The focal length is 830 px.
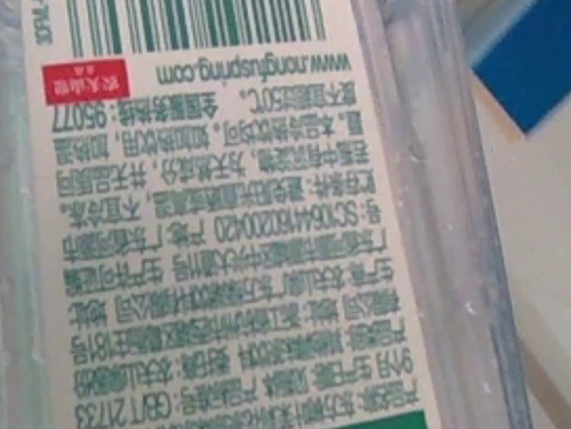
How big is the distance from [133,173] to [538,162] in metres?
0.812

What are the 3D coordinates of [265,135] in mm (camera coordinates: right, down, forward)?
(-2, -7, 74)

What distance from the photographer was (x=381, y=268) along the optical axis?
0.244ft

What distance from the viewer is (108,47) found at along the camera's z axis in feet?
0.236

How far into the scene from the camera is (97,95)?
0.071 meters

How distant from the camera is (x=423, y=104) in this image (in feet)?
0.260

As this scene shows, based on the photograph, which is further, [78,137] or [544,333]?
[544,333]

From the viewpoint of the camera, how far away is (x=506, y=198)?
86.3 centimetres

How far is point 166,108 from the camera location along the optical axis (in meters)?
0.072

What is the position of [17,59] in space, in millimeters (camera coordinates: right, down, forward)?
(-23, -13, 70)

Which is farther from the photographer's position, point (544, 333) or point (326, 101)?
point (544, 333)

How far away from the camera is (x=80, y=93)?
71 millimetres

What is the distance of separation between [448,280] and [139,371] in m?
0.029

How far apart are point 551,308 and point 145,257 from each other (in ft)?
2.699

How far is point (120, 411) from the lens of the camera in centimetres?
6.6

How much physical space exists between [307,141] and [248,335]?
0.060ft

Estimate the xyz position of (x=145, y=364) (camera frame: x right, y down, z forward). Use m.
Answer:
(-0.011, 0.012, 0.067)

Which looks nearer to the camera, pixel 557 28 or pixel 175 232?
pixel 175 232

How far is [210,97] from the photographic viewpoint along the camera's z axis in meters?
0.073
